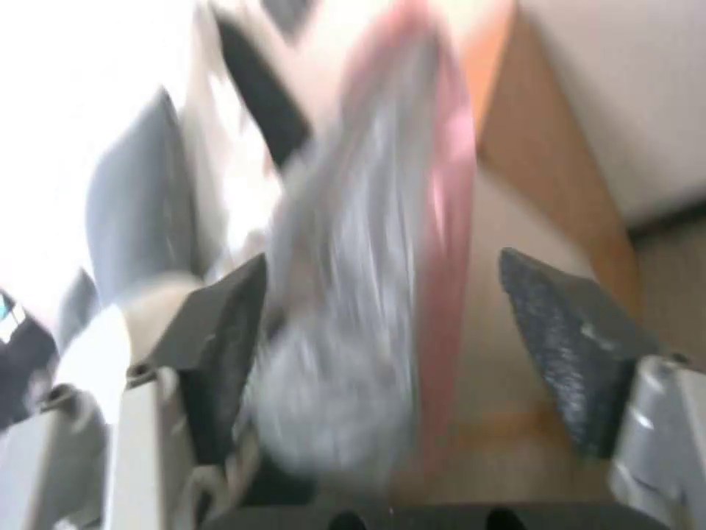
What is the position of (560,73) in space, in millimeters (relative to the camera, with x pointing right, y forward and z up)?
(349, 598, 241)

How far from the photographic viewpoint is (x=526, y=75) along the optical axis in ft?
1.66

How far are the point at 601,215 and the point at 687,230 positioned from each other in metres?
0.18

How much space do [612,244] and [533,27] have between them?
30.4 cm

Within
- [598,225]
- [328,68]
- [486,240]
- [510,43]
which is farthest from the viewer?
[328,68]

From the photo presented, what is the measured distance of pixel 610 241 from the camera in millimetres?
604

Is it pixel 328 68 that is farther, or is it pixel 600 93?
pixel 328 68

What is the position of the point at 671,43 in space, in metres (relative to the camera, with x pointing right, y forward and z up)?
(0.468, 0.522, 0.244)

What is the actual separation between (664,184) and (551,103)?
264 millimetres

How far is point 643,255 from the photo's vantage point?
0.68 m

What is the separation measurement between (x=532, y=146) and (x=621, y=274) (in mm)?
291

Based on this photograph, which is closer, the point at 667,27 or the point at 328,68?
the point at 667,27

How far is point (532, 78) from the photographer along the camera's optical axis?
518mm

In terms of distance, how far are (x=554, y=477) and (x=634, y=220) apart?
0.40 metres

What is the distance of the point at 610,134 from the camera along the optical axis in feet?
2.02

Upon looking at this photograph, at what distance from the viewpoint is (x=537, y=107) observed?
505 mm

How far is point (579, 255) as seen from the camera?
488 mm

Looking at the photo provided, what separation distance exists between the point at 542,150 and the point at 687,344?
0.34m

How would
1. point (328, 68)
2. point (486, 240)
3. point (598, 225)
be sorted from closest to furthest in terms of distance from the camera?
1. point (486, 240)
2. point (598, 225)
3. point (328, 68)

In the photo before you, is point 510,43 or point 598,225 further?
point 598,225

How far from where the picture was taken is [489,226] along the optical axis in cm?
40.8

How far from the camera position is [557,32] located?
1.868ft

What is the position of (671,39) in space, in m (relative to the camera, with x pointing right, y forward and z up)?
(0.465, 0.519, 0.247)
